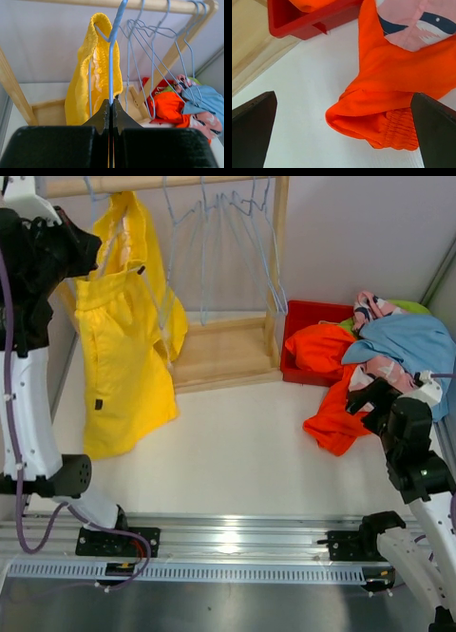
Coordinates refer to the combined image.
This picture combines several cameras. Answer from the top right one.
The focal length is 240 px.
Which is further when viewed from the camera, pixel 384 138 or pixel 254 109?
pixel 384 138

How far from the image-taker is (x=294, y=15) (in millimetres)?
449

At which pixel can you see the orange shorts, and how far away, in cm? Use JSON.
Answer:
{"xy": [419, 78], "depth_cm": 27.6}

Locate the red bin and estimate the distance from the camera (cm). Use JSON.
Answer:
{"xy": [307, 19], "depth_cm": 36.7}

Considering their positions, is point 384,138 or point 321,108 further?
point 321,108

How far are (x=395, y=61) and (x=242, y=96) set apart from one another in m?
0.36

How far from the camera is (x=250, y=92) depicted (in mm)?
502

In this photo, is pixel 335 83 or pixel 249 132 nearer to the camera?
pixel 249 132

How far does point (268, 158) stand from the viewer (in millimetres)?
446

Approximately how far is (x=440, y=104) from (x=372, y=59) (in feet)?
0.71

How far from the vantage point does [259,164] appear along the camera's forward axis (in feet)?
0.40

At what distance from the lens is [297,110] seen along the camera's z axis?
0.43 m

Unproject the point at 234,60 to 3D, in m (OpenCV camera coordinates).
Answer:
(-0.250, -0.053, 0.538)

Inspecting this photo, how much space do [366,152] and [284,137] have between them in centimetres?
16.9

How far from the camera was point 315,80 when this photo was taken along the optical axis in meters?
0.42

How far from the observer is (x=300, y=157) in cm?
40.9

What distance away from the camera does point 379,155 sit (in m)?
0.34

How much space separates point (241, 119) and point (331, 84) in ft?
1.01

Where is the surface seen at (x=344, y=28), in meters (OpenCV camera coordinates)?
(0.000, -0.096, 0.415)
